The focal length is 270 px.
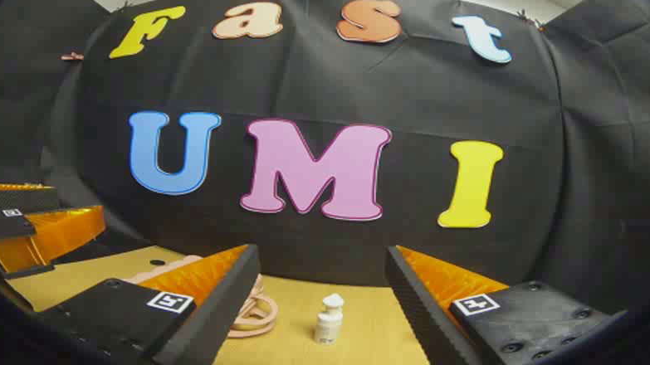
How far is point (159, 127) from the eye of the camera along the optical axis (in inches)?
26.57

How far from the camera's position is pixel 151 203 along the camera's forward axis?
2.303ft

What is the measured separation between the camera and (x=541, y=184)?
1.985ft

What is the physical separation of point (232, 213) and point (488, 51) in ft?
3.178

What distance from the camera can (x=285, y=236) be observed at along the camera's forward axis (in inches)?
27.12

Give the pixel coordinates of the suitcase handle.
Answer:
(251, 317)

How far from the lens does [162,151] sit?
68.9cm

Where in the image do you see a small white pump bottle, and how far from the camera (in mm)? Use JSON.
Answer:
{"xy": [329, 320], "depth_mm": 410}

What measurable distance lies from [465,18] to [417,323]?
0.974m

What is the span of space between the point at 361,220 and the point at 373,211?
0.040 m

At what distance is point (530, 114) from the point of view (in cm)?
60.6

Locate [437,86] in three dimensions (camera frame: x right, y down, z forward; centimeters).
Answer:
(31.4, -29.3, 63.7)

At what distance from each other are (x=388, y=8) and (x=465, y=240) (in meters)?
0.845

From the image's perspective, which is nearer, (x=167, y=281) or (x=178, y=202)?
(x=167, y=281)

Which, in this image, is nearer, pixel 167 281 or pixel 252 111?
pixel 167 281

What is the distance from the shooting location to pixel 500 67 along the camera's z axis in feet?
2.022

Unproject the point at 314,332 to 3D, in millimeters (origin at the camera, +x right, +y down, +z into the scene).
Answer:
(-23, 382, 499)

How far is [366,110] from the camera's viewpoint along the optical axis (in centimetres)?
65.4
